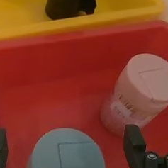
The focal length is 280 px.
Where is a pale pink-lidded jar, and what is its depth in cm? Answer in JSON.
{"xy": [142, 91], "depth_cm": 22.5}
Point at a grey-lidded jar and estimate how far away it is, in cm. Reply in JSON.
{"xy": [64, 164], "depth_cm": 17.7}
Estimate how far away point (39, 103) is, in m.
0.290
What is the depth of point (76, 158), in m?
0.181
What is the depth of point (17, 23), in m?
0.351
